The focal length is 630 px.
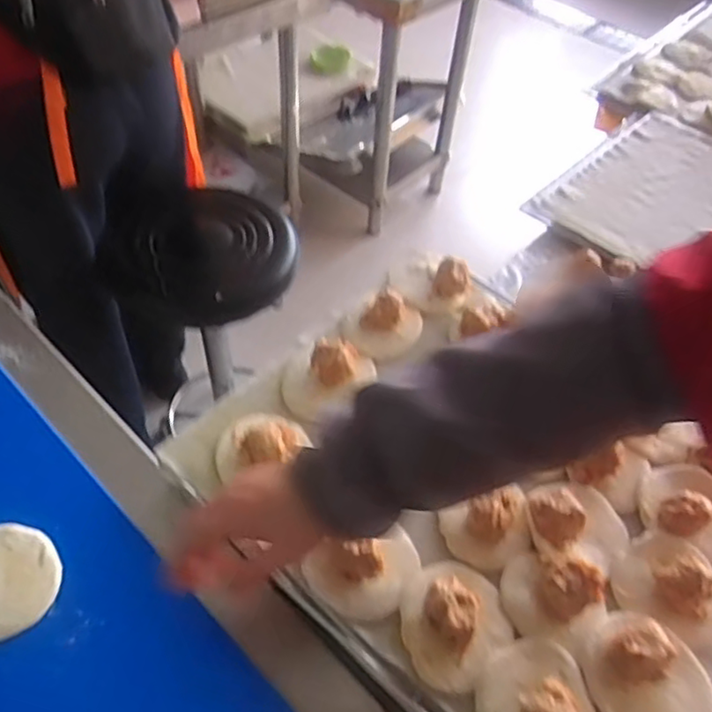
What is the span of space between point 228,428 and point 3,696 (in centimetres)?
26.0

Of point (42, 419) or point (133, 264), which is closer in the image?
point (42, 419)

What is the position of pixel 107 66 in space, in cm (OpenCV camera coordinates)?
(-32.8, -38.3, 84.9)

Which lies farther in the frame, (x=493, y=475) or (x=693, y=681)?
(x=693, y=681)

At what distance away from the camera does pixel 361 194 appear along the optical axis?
204.5 cm

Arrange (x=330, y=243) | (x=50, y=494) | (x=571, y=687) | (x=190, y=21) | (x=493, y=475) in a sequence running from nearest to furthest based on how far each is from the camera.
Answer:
1. (x=493, y=475)
2. (x=571, y=687)
3. (x=50, y=494)
4. (x=190, y=21)
5. (x=330, y=243)

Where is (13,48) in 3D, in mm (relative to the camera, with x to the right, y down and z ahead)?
(-416, -374, 785)

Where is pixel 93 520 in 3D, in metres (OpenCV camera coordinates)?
(-0.227, 0.143, 0.551)

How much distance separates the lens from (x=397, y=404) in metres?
0.384

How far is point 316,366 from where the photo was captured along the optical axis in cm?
60.9

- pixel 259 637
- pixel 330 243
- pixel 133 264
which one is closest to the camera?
pixel 259 637

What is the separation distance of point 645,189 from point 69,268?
930 millimetres

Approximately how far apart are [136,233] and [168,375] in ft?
1.993

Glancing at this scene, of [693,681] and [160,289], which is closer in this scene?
[693,681]

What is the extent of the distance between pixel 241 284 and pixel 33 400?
0.518 m

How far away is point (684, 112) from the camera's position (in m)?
1.106

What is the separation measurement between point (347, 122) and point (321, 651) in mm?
2029

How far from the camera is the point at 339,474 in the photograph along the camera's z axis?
1.231ft

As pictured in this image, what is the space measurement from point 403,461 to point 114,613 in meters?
0.295

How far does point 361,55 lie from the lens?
236.0 centimetres

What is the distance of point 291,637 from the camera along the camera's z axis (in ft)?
1.665

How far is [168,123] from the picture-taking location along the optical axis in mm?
1009

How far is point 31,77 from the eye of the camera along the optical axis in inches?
31.60
